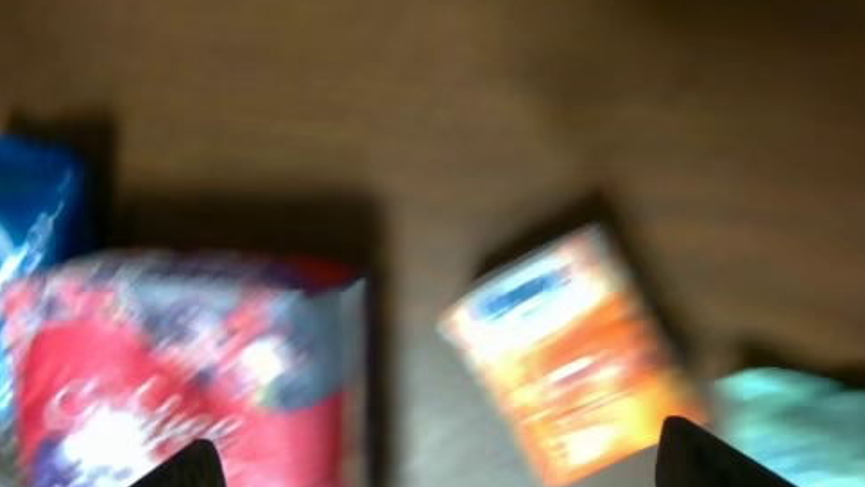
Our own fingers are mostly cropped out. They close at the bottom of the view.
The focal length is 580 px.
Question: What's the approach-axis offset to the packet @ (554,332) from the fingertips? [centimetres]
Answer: 8.6

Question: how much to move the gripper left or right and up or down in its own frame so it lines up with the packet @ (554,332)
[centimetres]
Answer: 4.1 right / 2.3 down

